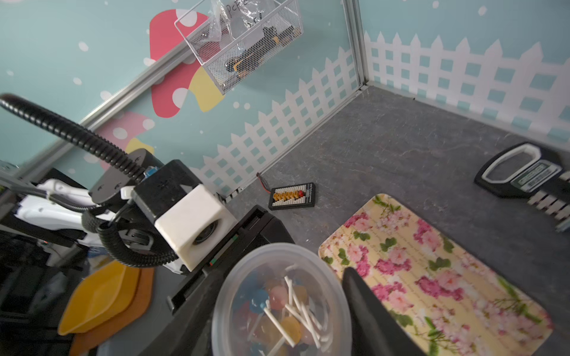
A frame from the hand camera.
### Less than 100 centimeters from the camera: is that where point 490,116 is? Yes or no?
Yes

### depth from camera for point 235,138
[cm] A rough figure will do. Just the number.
72

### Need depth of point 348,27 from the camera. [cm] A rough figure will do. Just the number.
68

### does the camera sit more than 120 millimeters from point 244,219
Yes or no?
Yes

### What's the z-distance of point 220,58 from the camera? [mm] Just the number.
433

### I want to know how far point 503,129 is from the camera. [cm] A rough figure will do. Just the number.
45

